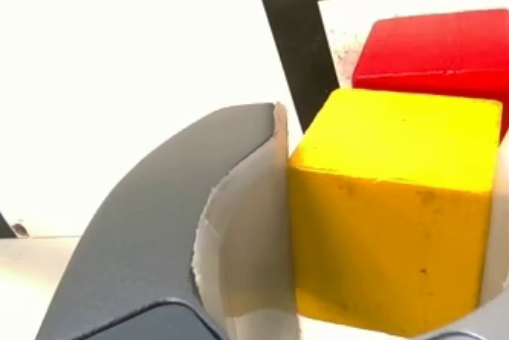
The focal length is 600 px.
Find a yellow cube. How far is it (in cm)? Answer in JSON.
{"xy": [392, 172], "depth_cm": 11.2}
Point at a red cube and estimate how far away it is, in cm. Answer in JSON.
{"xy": [456, 54], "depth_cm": 15.3}
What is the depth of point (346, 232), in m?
0.118
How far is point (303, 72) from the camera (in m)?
0.203
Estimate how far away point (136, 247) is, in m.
0.083
